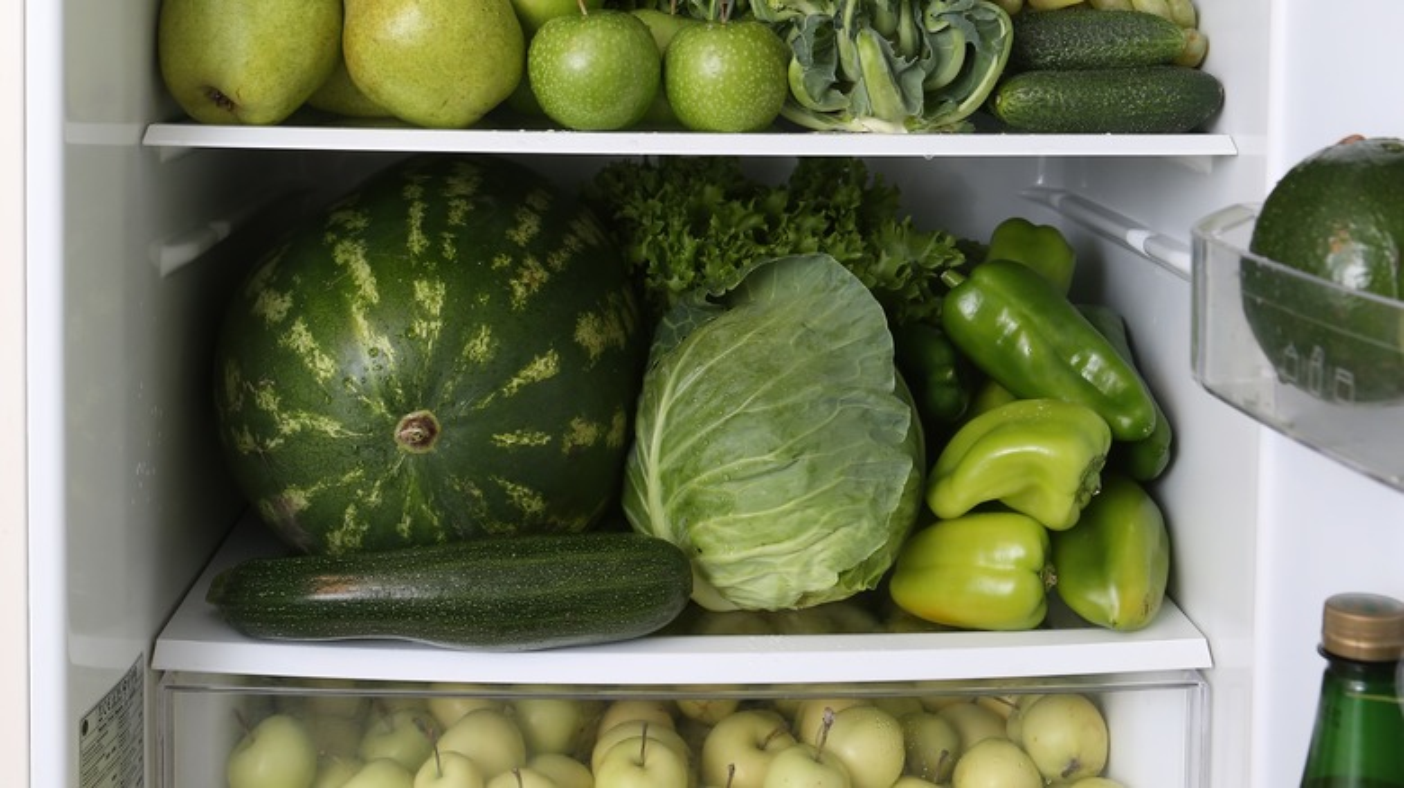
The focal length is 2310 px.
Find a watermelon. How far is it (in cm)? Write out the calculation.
Location: (431, 364)
Opposite edges: (225, 450), (629, 281)
Apparent size = sqrt((629 - 225)**2 + (450 - 281)**2) = 438 px
Real size ~ 21.8 cm
Distance from the camera = focal length * real size / apparent size = 2310 * 21.8 / 438 = 115.0 cm
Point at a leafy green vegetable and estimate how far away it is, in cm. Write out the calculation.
Location: (765, 225)
Opposite edges: (589, 200), (963, 254)
Apparent size = sqrt((963 - 589)**2 + (254 - 200)**2) = 378 px
Real size ~ 20.5 cm
Distance from the camera = focal length * real size / apparent size = 2310 * 20.5 / 378 = 125.3 cm
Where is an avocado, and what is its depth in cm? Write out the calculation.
Location: (1332, 272)
Opposite edges: (1329, 400), (1343, 139)
Apparent size = sqrt((1343 - 1329)**2 + (400 - 139)**2) = 261 px
Real size ~ 9.8 cm
Distance from the camera = focal length * real size / apparent size = 2310 * 9.8 / 261 = 86.7 cm
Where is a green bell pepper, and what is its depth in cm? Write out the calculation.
Location: (1043, 344)
Opposite edges: (942, 274), (1154, 423)
Apparent size = sqrt((1154 - 942)**2 + (423 - 274)**2) = 259 px
Real size ~ 13.5 cm
Distance from the camera = focal length * real size / apparent size = 2310 * 13.5 / 259 = 120.4 cm
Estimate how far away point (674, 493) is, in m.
1.158
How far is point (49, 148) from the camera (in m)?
0.993
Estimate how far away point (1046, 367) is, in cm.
119.8
